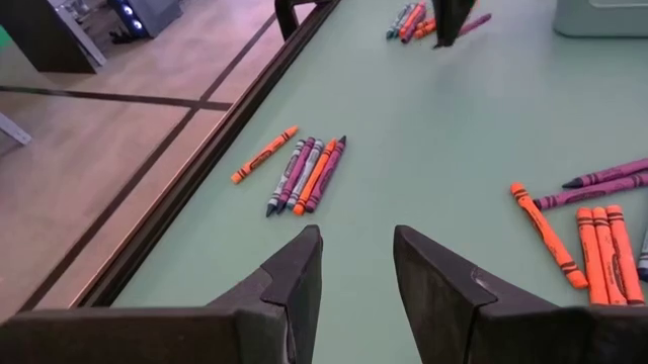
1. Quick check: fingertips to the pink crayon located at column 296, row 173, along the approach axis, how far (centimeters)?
21.3cm ahead.
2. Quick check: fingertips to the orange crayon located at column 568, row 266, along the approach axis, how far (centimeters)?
8.6cm ahead.
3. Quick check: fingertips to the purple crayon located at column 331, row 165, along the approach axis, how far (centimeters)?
21.1cm ahead.
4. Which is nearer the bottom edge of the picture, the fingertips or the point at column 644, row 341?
The point at column 644, row 341 is nearer the bottom of the picture than the fingertips.
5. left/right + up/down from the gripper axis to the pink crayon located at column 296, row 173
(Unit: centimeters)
In the gripper's own frame, pointing the fingers straight at the pink crayon located at column 296, row 173 calls for a shift of 4.1cm to the left and 4.4cm down.
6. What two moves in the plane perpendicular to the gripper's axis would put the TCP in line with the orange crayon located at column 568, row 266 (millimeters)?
Go 148mm to the right and 68mm down.
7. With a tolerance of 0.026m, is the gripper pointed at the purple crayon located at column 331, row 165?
No
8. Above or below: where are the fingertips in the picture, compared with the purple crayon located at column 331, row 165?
In the picture, the fingertips are below the purple crayon located at column 331, row 165.
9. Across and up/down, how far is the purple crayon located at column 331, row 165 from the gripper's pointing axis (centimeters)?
It's 0.7cm to the left and 3.6cm down in the gripper's frame.
